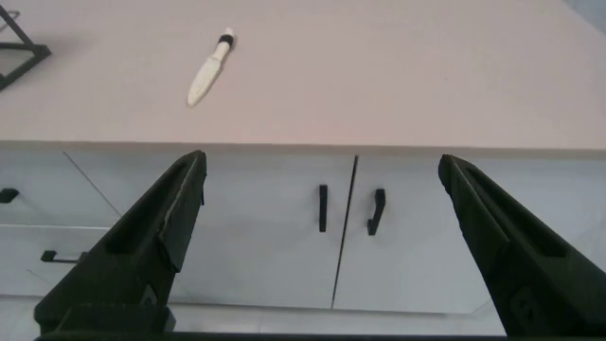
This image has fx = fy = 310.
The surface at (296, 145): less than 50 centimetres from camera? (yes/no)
Yes

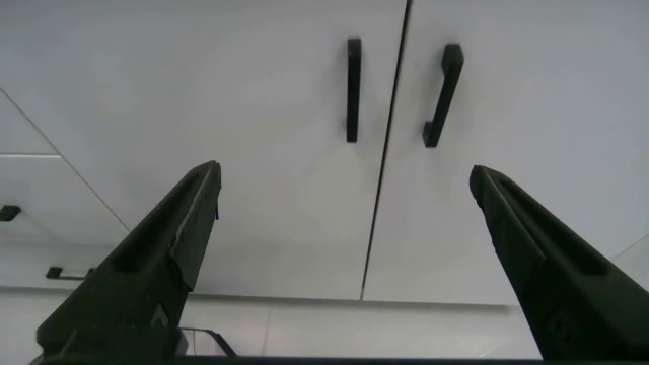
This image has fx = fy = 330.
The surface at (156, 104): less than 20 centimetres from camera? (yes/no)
No

